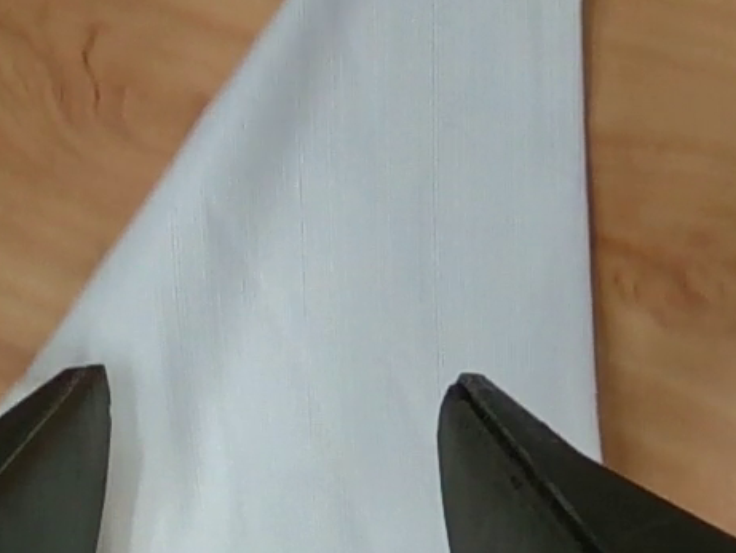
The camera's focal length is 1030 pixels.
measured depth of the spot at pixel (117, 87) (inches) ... 12.1
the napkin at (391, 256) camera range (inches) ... 11.5
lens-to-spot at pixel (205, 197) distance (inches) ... 11.9
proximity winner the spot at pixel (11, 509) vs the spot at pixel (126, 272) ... spot at pixel (11, 509)
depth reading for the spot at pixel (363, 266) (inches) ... 11.5
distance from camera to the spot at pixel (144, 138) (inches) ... 12.0
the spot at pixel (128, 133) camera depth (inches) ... 12.1
